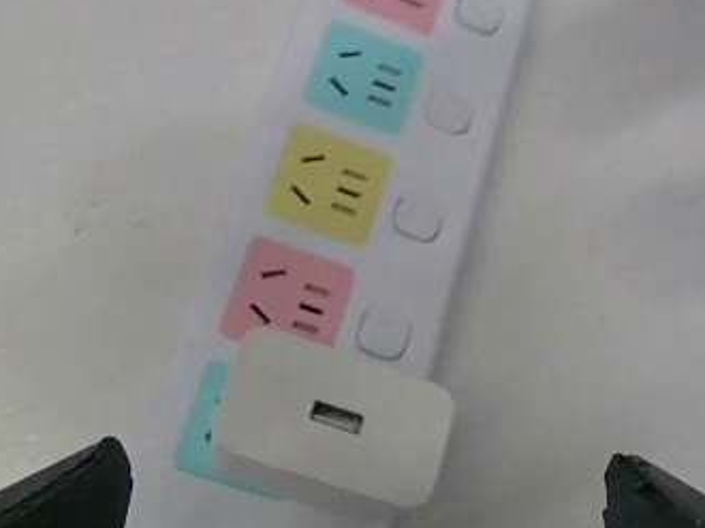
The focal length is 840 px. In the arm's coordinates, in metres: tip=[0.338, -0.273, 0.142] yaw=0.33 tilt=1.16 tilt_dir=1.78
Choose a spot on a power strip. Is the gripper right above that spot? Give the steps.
Power strip: at (372, 140)
Spot straight below the gripper: (313, 504)
Offset right in the image ~ 0.021 m
Offset up in the image ~ 0.124 m
Image right, in the arm's axes = (cos(yaw), sin(yaw)) = (cos(0.33), sin(0.33)) = (0.946, 0.324)
Image up, in the arm's axes = (-sin(yaw), cos(yaw)) = (-0.324, 0.946)
Move = offset right * image right + offset up * image up = 0.021 * (0.946, 0.324) + 0.124 * (-0.324, 0.946) = (-0.020, 0.124) m
Target = tip + move = (0.338, -0.273) + (-0.020, 0.124) = (0.318, -0.149) m
Distance to move = sqrt((-0.020)**2 + 0.124**2) = 0.126 m
Lined up (within 0.02 m)? 0.126 >= 0.02, so no
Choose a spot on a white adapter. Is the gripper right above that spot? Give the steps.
White adapter: at (325, 428)
Spot straight below the gripper: (313, 504)
Offset right in the image ~ 0.000 m
Offset up in the image ~ 0.016 m
Image right, in the arm's axes = (cos(yaw), sin(yaw)) = (cos(0.33), sin(0.33)) = (0.946, 0.324)
Image up, in the arm's axes = (-sin(yaw), cos(yaw)) = (-0.324, 0.946)
Move = offset right * image right + offset up * image up = 0.000 * (0.946, 0.324) + 0.016 * (-0.324, 0.946) = (-0.005, 0.015) m
Target = tip + move = (0.338, -0.273) + (-0.005, 0.015) = (0.333, -0.258) m
Distance to move = sqrt((-0.005)**2 + 0.015**2) = 0.016 m
Lined up (within 0.02 m)? 0.016 < 0.02, so yes
